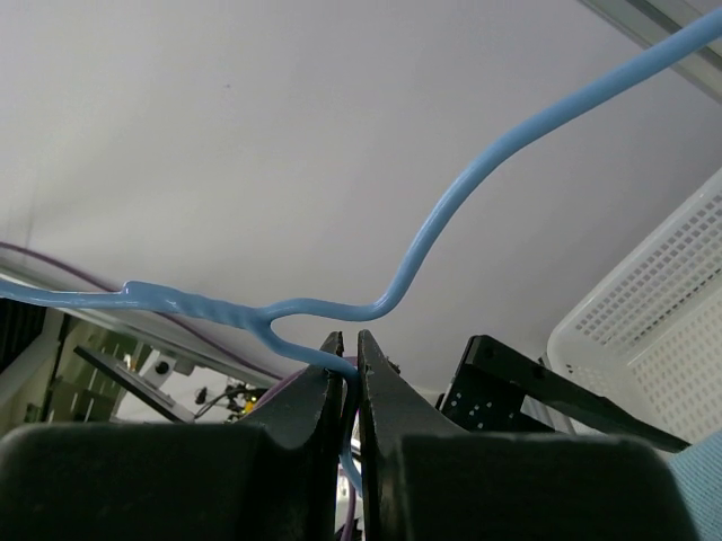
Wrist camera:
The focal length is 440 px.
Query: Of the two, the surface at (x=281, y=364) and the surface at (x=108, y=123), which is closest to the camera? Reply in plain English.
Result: Looks like the surface at (x=108, y=123).
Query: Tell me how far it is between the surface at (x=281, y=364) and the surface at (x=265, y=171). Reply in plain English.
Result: Estimated: 36.5 cm.
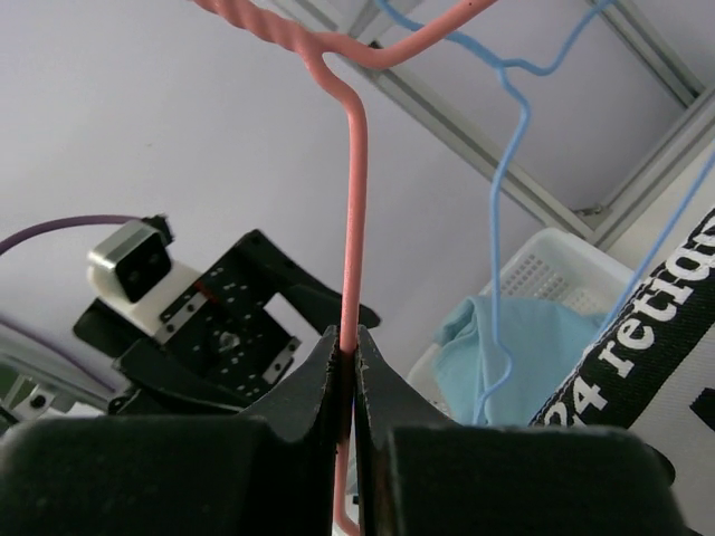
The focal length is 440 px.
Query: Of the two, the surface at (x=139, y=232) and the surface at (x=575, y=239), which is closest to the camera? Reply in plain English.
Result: Looks like the surface at (x=139, y=232).
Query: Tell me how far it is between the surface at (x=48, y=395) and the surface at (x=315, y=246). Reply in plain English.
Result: Estimated: 53.7 cm.
